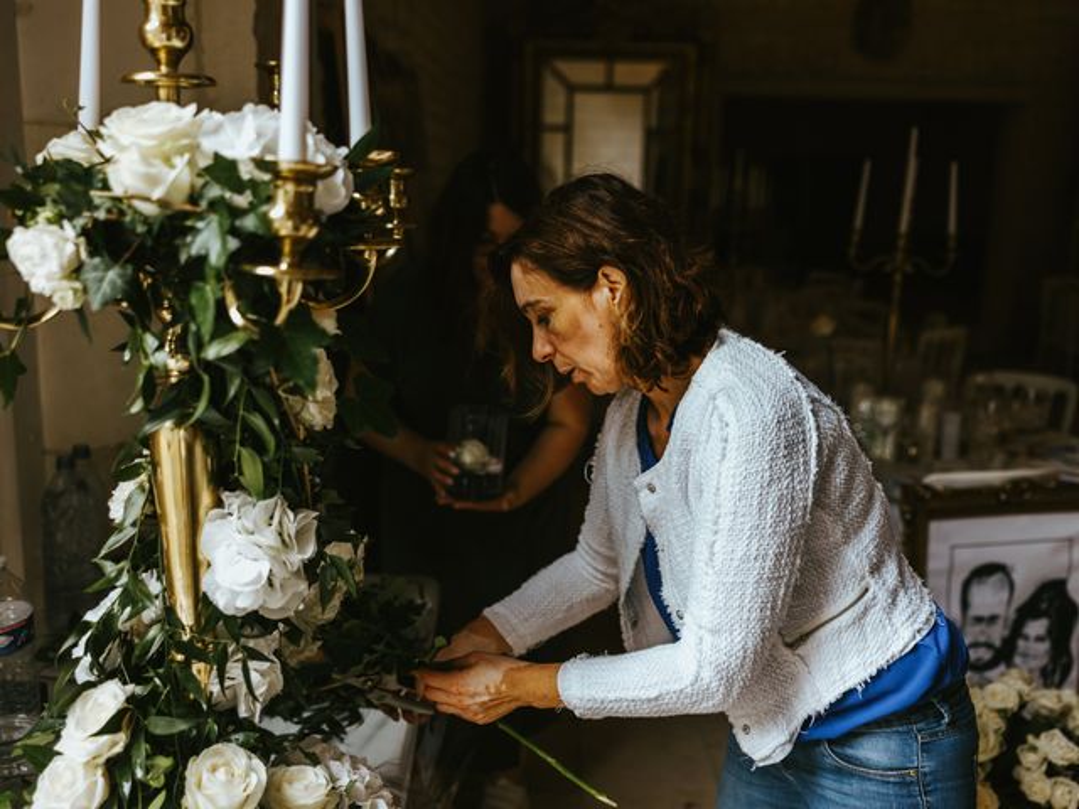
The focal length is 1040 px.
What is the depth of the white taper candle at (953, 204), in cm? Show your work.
Opposite edges: (955, 161), (951, 238)
True size: about 24.8 cm
Size in pixels = sqrt((955 - 951)^2 + (238 - 161)^2) = 77 px
Distance from the camera = focal length * true size / size in pixels = 1040 * 24.8 / 77 = 335.0 cm
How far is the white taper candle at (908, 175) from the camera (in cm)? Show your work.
Opposite edges: (916, 126), (902, 237)
True size: about 34.3 cm
Size in pixels = sqrt((916 - 902)^2 + (237 - 126)^2) = 112 px
Distance from the camera = focal length * true size / size in pixels = 1040 * 34.3 / 112 = 318.5 cm
